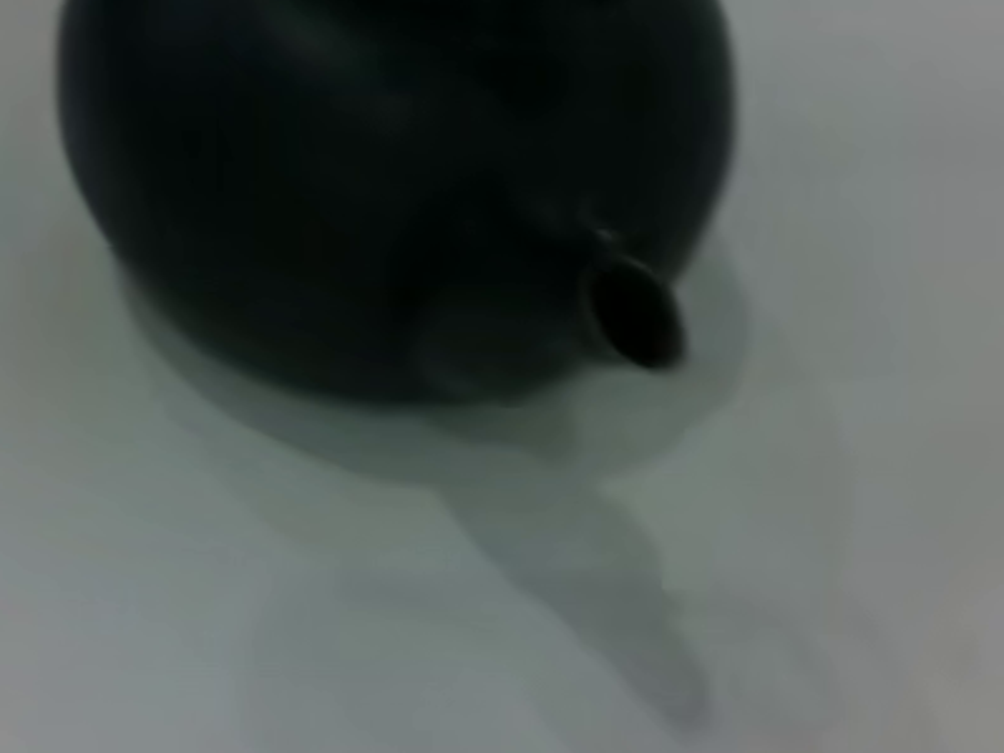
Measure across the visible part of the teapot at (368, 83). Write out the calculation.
Actual size: about 12.4 cm
Opposite edges: (59, 83), (733, 83)
Size in pixels = 733 - 59 = 674 px
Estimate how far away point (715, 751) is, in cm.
26.2
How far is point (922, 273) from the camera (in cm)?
35.4
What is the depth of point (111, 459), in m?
0.283
